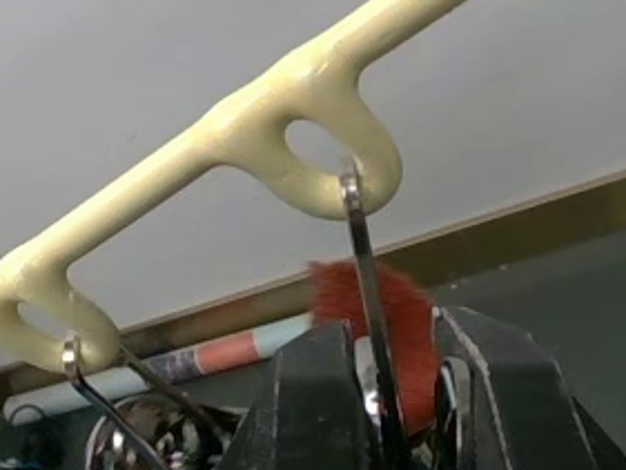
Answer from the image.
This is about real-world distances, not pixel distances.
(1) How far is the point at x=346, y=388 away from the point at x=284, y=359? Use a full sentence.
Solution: In the real scene, the point at x=346, y=388 and the point at x=284, y=359 are separated by 9 mm, point to point.
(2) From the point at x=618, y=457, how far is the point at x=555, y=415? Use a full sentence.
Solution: distance from the point at x=618, y=457 to the point at x=555, y=415 is roughly 6 mm
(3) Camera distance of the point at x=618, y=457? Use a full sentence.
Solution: The range from the camera to the point at x=618, y=457 is 72 mm.
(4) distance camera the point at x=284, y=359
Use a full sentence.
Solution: The point at x=284, y=359 appears at a camera distance of 84 mm.
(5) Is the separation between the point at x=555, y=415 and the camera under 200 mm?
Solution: yes
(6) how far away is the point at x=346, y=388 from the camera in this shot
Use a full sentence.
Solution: The point at x=346, y=388 lies at roughly 78 mm from the camera.
